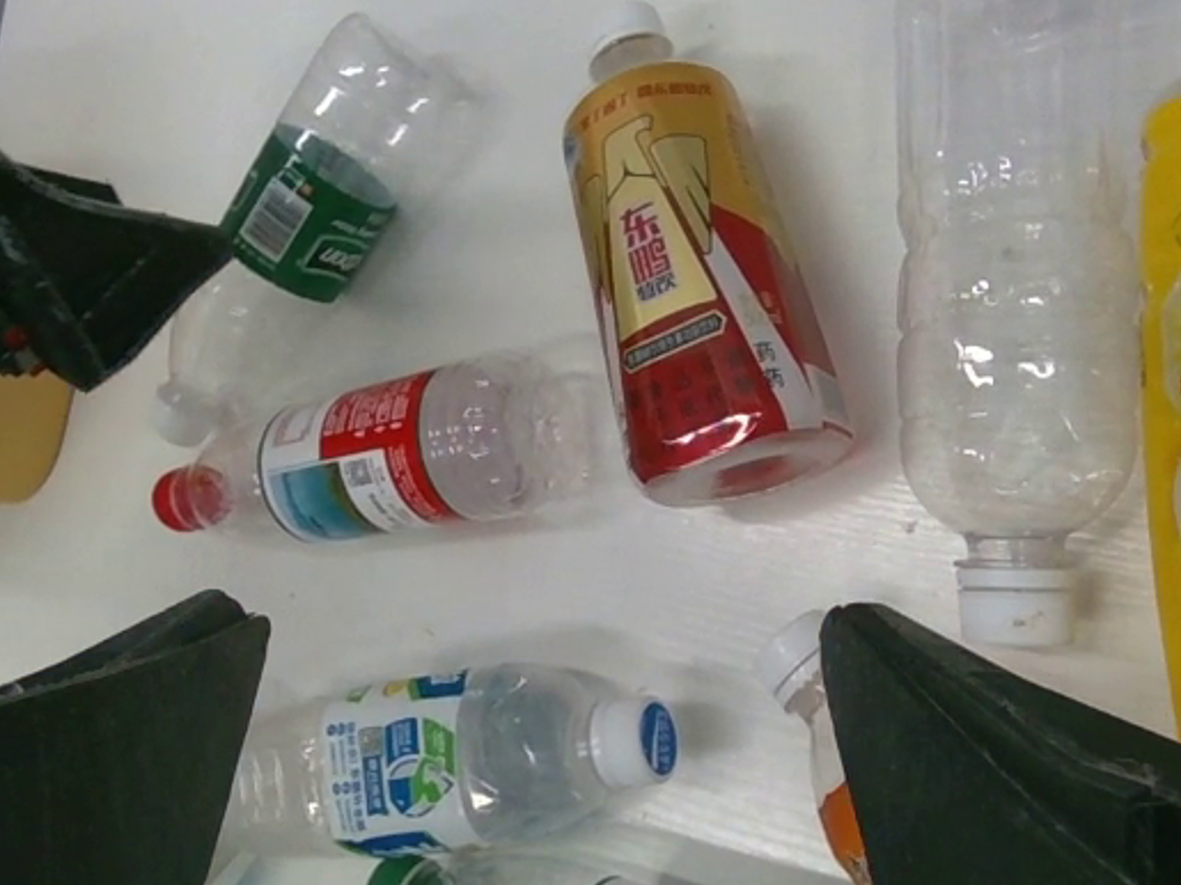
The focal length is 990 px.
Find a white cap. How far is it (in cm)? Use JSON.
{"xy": [631, 727], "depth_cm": 32.9}
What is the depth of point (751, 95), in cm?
37.5
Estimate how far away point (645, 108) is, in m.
0.326
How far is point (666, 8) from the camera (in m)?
0.401
